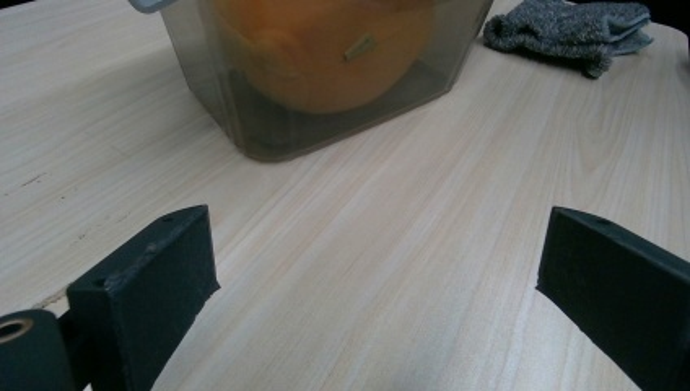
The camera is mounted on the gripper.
### Which of the point at (209, 274) and the point at (541, 124) is at the front, depth-wise?
The point at (209, 274)

### Which one is more in the foreground, the point at (264, 212) or the point at (163, 43)?
The point at (264, 212)

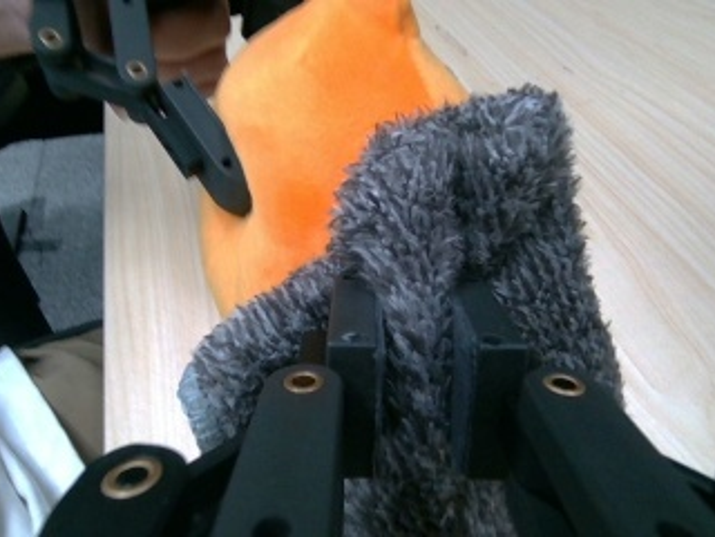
### Which of the point at (45, 453) and the point at (535, 148) is at the front, depth-wise?
The point at (535, 148)

### Which one is more in the foreground, the point at (602, 48) or the point at (77, 81)?
The point at (77, 81)

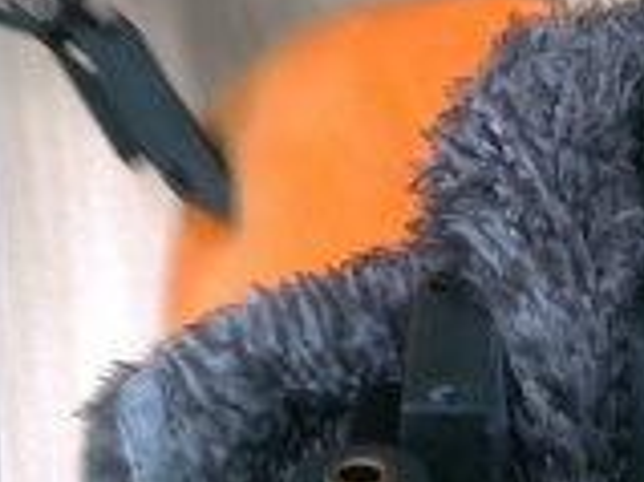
### Which of the point at (528, 443) and the point at (147, 139) is at the front, depth-wise?
The point at (528, 443)

### Which one is more in the foreground, the point at (192, 155) or the point at (261, 459)?
The point at (261, 459)

